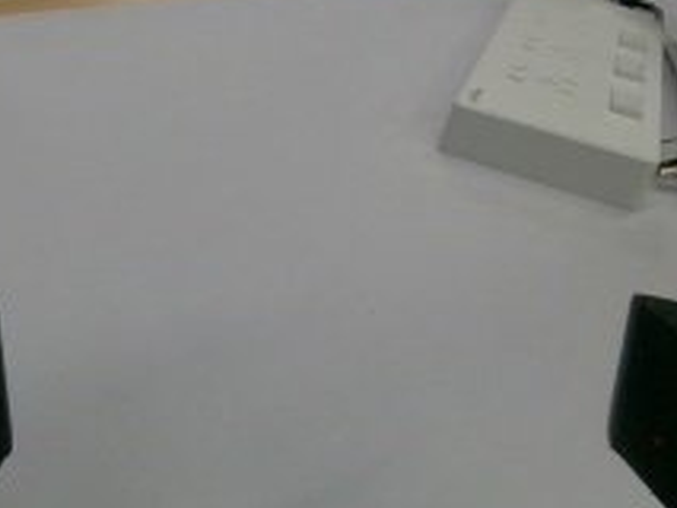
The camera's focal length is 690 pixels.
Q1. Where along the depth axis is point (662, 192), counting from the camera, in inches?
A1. 13 inches

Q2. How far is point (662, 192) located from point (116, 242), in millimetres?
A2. 241 millimetres

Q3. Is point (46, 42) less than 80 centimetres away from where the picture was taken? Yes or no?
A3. Yes

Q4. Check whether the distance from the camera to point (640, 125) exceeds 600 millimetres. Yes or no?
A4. No

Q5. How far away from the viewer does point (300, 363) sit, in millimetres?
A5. 206 millimetres

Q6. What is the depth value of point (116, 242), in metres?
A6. 0.23 metres

